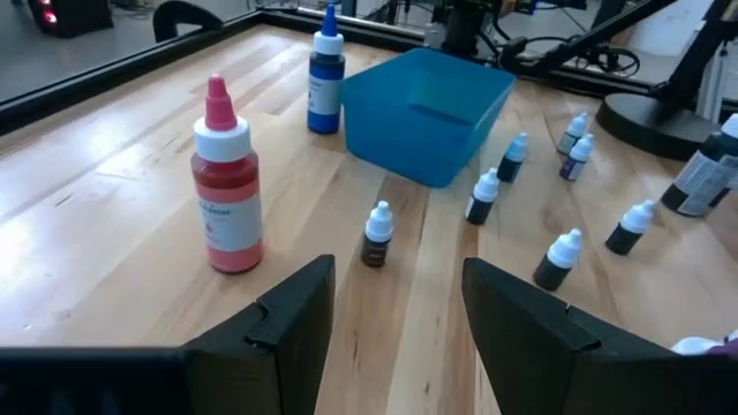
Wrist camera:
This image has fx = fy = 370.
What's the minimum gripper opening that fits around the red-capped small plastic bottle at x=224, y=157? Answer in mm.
I'd say 32 millimeters.
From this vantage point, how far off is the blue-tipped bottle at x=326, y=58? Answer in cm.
I'd say 34.3 centimeters.
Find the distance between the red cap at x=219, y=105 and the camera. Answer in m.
0.177 meters from the camera.
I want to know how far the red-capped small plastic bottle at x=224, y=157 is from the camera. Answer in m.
I'd estimate 0.186 meters.
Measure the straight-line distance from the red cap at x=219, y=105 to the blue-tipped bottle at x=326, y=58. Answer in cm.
Somewhere around 19.2 centimeters.
